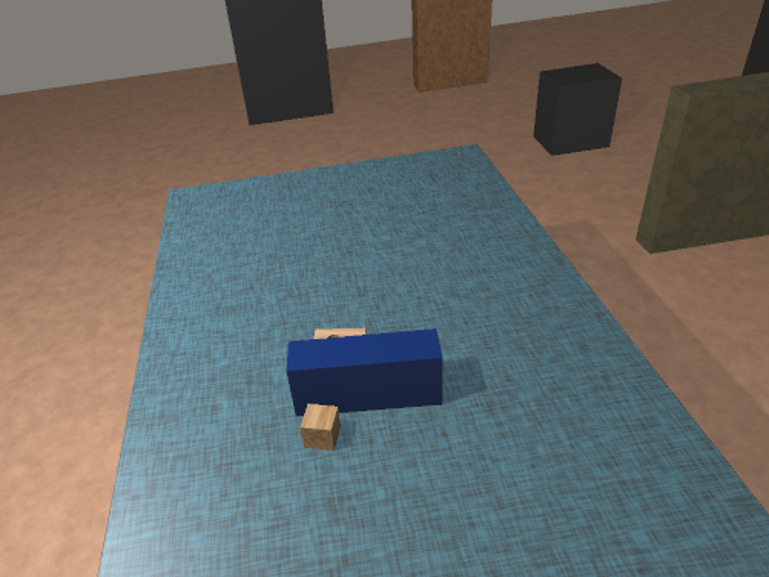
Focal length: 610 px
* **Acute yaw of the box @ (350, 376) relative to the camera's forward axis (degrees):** 88
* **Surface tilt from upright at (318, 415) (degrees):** 90
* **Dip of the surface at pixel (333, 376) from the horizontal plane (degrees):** 90
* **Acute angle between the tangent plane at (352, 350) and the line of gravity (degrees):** 90
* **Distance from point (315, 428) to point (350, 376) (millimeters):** 90
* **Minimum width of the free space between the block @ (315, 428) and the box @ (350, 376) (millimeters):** 17
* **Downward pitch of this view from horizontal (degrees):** 36
